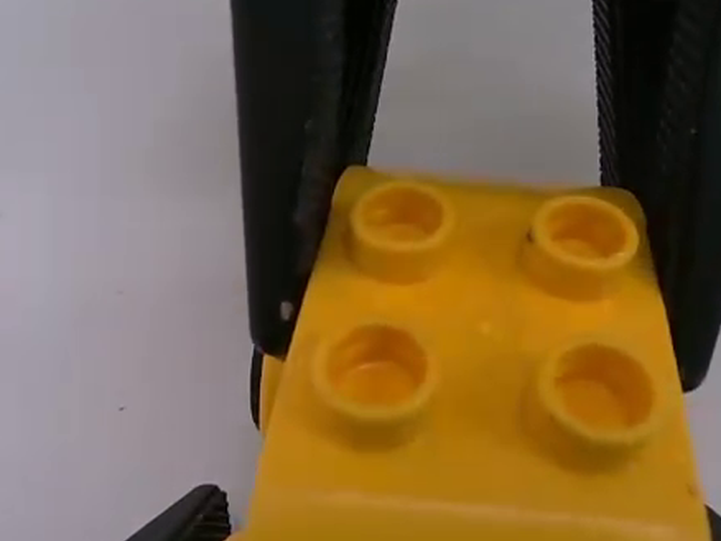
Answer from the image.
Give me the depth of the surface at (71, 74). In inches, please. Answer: 7 in from the camera.
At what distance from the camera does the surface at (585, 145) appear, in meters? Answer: Close to 0.16 m.
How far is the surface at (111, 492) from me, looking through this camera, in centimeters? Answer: The surface at (111, 492) sits about 11 cm away.
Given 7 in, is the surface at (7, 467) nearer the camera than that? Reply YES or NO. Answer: YES
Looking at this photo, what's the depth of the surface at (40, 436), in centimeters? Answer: 12 cm from the camera.
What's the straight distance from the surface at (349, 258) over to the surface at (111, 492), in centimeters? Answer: Best guess: 7 cm.
